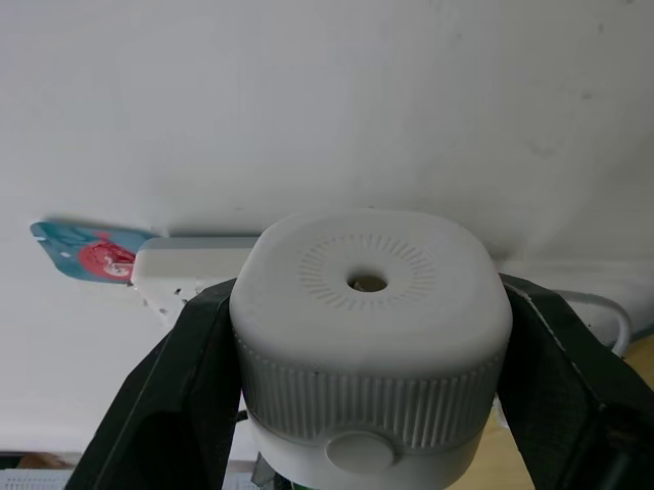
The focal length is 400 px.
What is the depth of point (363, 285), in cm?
8.7
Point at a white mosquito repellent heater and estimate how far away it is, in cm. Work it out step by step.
Pixel: (371, 315)
Edge pixels: (238, 350), (505, 350)
Size in the image = 505 - 238 = 267 px
Physical size ≈ 4.7 cm
Depth = focal length × physical size / size in the image = 400 × 4.7 / 267 = 7.0 cm
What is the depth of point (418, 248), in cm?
9.0
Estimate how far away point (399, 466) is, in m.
0.073
